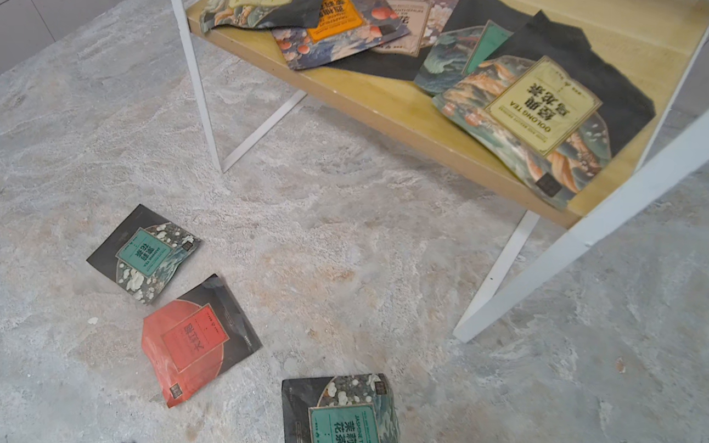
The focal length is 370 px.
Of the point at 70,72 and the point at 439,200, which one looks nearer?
the point at 439,200

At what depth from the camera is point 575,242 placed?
208 mm

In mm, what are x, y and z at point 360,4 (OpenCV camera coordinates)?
(0, -136, 269)

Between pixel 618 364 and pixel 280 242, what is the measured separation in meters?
0.292

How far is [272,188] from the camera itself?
1.307ft

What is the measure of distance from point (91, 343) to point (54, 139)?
0.904ft

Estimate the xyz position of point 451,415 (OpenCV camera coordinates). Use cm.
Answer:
(7.1, 14.0, 29.9)

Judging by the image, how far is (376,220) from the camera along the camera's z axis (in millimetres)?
389

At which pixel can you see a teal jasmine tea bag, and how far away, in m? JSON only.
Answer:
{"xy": [343, 435], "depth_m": 0.276}

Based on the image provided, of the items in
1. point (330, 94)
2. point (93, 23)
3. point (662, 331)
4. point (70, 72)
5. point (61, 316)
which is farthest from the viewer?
point (93, 23)

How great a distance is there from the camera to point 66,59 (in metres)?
0.490

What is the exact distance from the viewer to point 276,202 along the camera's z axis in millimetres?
389

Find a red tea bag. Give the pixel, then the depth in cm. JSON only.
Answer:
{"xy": [195, 342], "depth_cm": 29.3}

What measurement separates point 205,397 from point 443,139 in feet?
0.817

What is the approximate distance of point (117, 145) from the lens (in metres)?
0.410

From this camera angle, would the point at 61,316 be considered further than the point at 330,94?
Yes

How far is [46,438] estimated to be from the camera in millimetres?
240

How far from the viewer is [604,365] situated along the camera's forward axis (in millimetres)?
336

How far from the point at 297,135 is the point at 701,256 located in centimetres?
38.9
